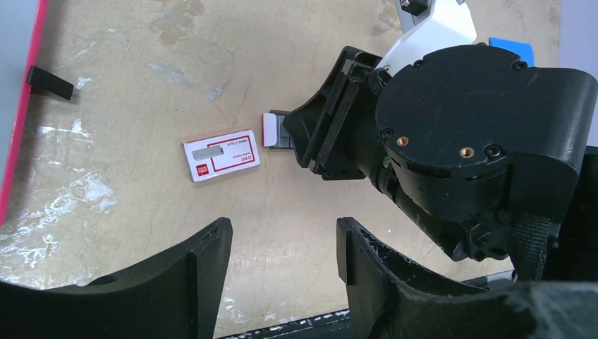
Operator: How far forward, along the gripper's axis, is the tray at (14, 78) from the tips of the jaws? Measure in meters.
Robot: 0.104
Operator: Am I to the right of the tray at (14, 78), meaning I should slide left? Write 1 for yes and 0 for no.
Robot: 1
